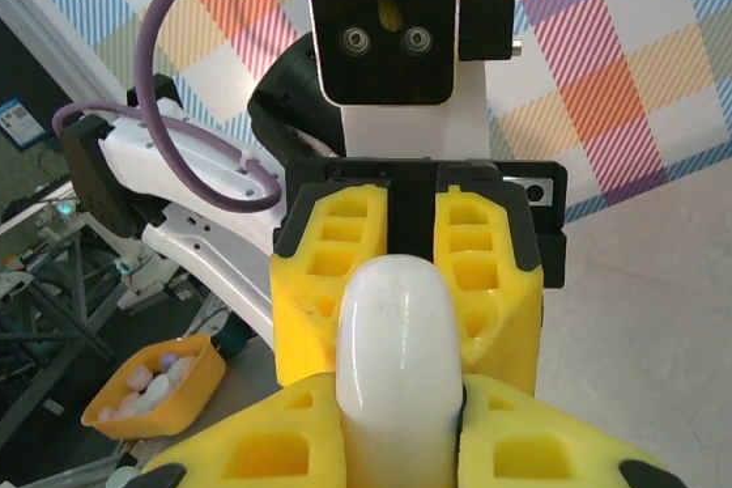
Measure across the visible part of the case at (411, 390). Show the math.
Actual span ≈ 1.9 cm
Edges: (336, 390), (463, 390)
Span in the image = 463 − 336 = 127 px
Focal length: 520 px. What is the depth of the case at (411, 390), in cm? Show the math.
Depth = focal length × actual span / span in the image = 520 × 1.9 / 127 = 7.8 cm
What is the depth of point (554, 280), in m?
0.18
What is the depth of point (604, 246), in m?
0.63
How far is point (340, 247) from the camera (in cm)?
12.5
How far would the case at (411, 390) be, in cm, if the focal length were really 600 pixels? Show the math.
Depth = focal length × actual span / span in the image = 600 × 1.9 / 127 = 9.0 cm
